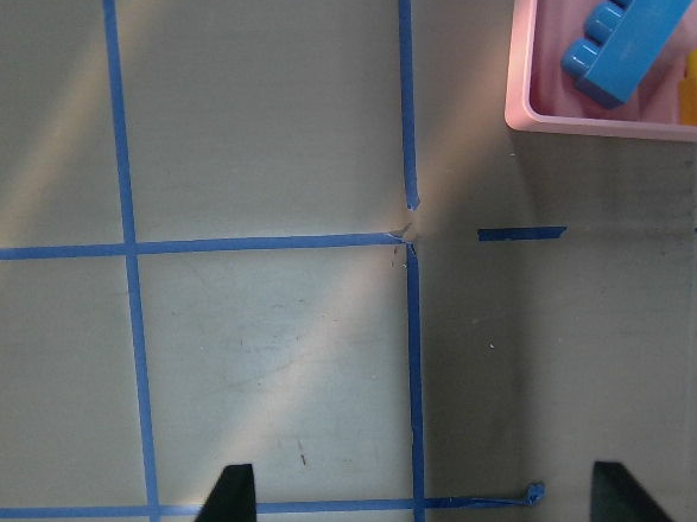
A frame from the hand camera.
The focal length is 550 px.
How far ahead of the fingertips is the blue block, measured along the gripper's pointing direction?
27.3 cm

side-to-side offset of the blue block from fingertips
right: 17.2 cm

